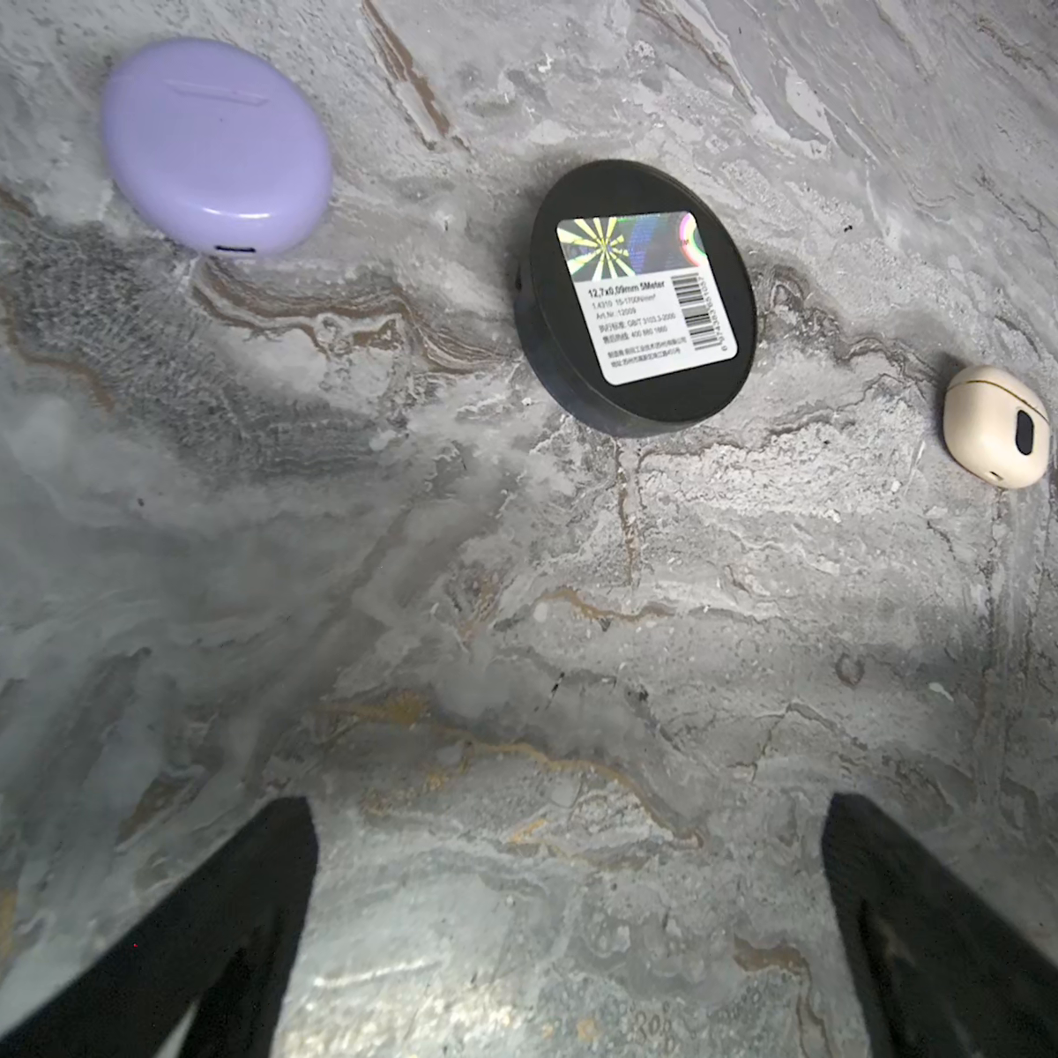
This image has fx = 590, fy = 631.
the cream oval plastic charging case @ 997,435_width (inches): 1.9
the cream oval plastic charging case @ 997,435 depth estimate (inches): 10.0
